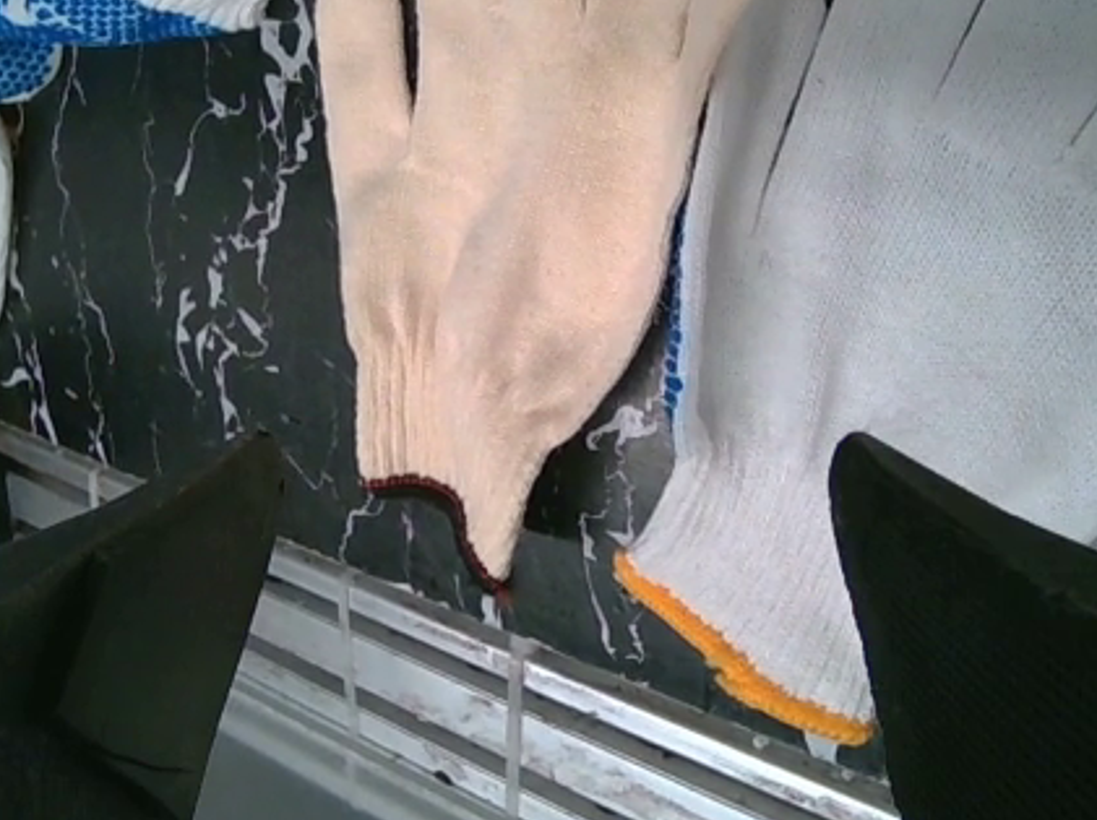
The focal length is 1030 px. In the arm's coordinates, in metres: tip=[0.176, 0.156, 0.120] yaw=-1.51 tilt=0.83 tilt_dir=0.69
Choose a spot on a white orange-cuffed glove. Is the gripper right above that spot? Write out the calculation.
White orange-cuffed glove: pixel (1014, 204)
Spot straight below the gripper: (805, 321)
Offset right in the picture ≈ 0.042 m
Offset up in the picture ≈ 0.030 m
Picture right, in the arm's axes = (cos(yaw), sin(yaw)) = (cos(-1.51), sin(-1.51)) = (0.061, -0.998)
Picture up, in the arm's axes = (-sin(yaw), cos(yaw)) = (0.998, 0.061)
Move = offset right × picture right + offset up × picture up = 0.042 × (0.061, -0.998) + 0.030 × (0.998, 0.061) = (0.033, -0.040) m
Target = tip + move = (0.176, 0.156) + (0.033, -0.040) = (0.209, 0.116) m
Length of the move = √(0.033² + (-0.040)²) = 0.052 m
Lined up (within 0.02 m)? 0.052 ≥ 0.02, so no
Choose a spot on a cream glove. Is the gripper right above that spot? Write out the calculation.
Cream glove: pixel (522, 126)
Spot straight below the gripper: (805, 321)
Offset right in the picture ≈ -0.077 m
Offset up in the picture ≈ 0.042 m
Picture right, in the arm's axes = (cos(yaw), sin(yaw)) = (cos(-1.51), sin(-1.51)) = (0.061, -0.998)
Picture up, in the arm's axes = (-sin(yaw), cos(yaw)) = (0.998, 0.061)
Move = offset right × picture right + offset up × picture up = -0.077 × (0.061, -0.998) + 0.042 × (0.998, 0.061) = (0.037, 0.079) m
Target = tip + move = (0.176, 0.156) + (0.037, 0.079) = (0.213, 0.235) m
Length of the move = √(0.037² + 0.079²) = 0.087 m
Lined up (within 0.02 m)? 0.087 ≥ 0.02, so no
